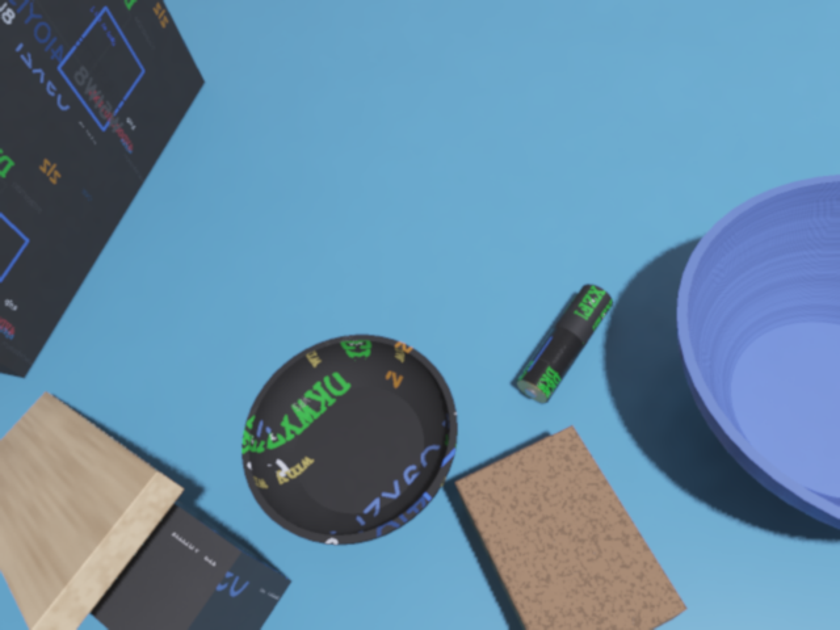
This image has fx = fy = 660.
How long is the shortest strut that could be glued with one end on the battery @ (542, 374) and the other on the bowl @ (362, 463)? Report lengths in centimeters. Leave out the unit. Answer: 3.6
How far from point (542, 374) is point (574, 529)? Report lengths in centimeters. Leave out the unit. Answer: 7.7
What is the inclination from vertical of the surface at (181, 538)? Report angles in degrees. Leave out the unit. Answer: 90
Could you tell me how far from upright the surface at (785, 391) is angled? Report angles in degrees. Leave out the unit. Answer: 90
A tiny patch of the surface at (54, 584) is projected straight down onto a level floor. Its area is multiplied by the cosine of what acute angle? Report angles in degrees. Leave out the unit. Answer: 30
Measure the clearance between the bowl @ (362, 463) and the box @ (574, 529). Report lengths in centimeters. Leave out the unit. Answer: 0.5
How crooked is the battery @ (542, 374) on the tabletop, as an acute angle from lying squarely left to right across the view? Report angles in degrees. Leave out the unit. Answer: 54
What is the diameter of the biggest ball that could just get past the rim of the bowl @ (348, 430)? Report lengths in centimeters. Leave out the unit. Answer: 9.4
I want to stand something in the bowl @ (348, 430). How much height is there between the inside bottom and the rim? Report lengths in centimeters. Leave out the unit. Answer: 2.2
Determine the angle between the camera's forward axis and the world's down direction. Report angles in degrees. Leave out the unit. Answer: 33
